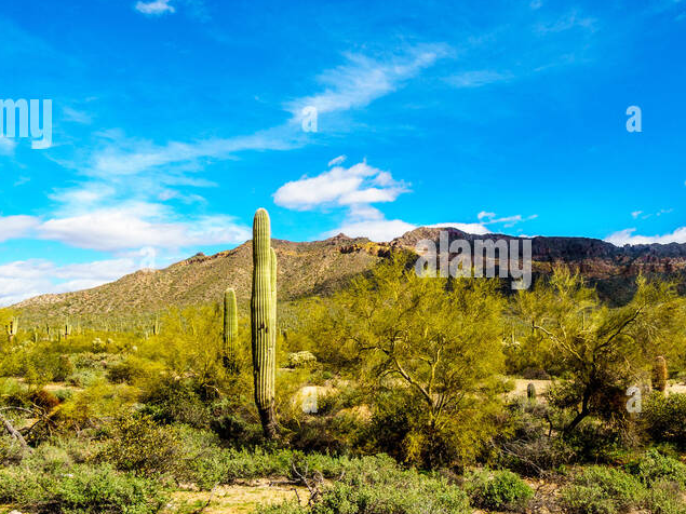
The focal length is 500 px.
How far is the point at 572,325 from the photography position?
11.3 metres

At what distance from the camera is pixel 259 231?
1404 cm

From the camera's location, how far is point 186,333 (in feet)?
56.1

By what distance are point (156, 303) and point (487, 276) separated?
5863 cm

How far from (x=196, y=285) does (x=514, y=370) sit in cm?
5416

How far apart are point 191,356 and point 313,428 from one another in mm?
4911

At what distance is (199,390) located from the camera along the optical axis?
16053 millimetres

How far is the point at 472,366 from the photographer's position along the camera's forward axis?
1053 centimetres

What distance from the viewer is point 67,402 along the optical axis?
16.1 metres

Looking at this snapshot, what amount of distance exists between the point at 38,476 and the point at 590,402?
36.4 ft

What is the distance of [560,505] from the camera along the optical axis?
7.22m

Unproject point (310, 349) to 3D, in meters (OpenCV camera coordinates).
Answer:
(-0.63, 2.33, 12.62)

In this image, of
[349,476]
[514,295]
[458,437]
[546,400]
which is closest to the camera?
[349,476]

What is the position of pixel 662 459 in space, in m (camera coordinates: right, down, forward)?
(6.60, 4.20, 8.61)

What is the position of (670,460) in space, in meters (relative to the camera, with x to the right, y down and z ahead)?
(6.78, 4.24, 8.59)

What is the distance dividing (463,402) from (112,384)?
15.6 metres

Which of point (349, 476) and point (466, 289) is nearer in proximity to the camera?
point (349, 476)

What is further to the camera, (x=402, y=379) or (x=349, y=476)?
(x=402, y=379)

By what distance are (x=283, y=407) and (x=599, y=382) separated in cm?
844

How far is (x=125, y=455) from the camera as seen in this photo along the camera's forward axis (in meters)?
8.88

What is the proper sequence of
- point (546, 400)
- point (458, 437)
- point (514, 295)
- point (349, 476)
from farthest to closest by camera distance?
point (546, 400) > point (514, 295) > point (458, 437) > point (349, 476)

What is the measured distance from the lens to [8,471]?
9091 millimetres

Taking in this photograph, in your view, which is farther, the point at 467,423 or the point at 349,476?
the point at 467,423
